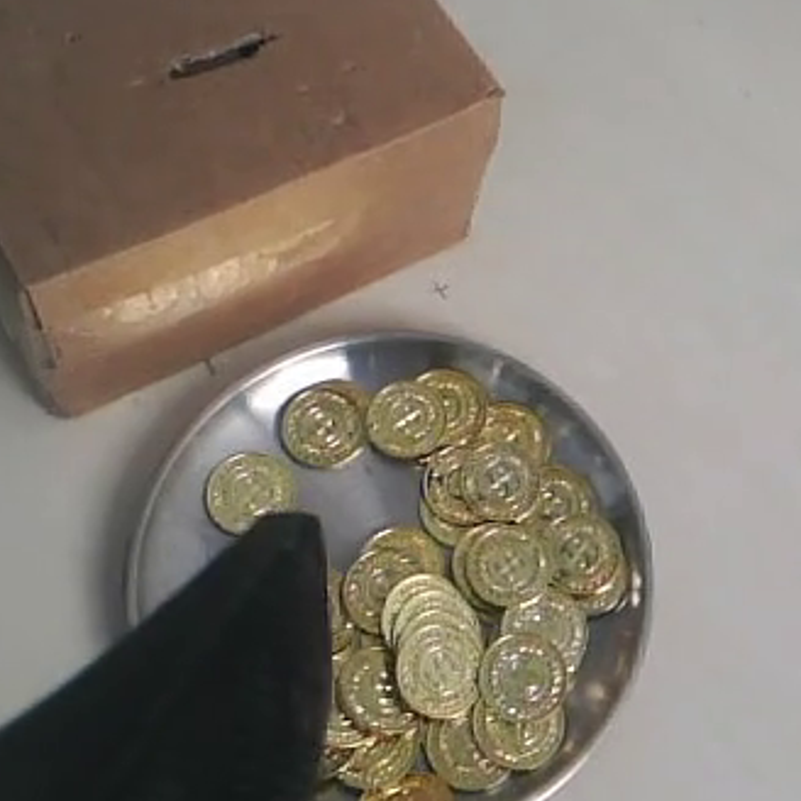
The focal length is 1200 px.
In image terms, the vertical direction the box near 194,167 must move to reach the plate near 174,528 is down.
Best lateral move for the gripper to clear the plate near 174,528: right.
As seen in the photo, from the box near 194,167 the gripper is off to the right.
